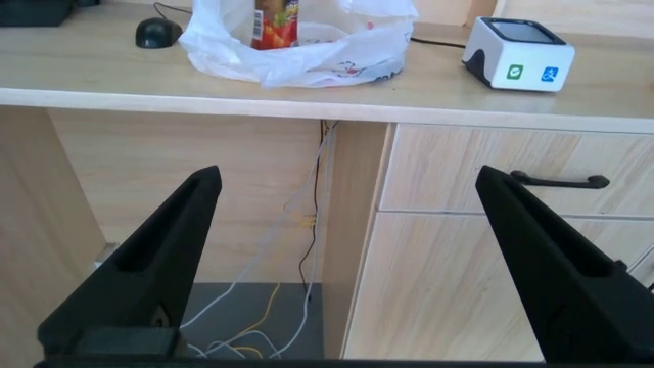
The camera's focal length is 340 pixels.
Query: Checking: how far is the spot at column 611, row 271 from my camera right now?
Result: About 83 millimeters.
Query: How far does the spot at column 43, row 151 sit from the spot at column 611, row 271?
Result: About 1086 millimeters.
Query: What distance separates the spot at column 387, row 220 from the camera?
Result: About 487 millimeters.
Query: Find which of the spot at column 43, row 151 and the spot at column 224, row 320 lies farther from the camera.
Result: The spot at column 224, row 320.
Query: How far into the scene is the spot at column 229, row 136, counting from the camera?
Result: About 883 millimeters.
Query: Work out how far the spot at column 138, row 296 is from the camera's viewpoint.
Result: About 71 millimeters.
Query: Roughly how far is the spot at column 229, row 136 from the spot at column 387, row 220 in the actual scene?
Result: About 559 millimeters.
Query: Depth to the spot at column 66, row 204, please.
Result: About 918 millimeters.
